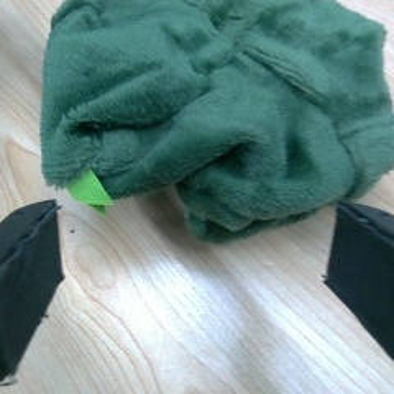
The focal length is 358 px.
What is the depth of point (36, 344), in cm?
14.5
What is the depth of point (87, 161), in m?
0.124
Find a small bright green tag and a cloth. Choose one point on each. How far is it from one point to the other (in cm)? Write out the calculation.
Small bright green tag: at (89, 193), depth: about 12.6 cm
Cloth: at (219, 115), depth: about 12.8 cm
Difference in the image plane: about 5.4 cm
Depth difference = 12.8 - 12.6 = 0.2 cm
Total distance = sqrt(difference in the image plane^2 + depth difference^2) = sqrt(5.4^2 + 0.2^2) = 5.4 cm
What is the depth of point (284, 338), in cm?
14.4
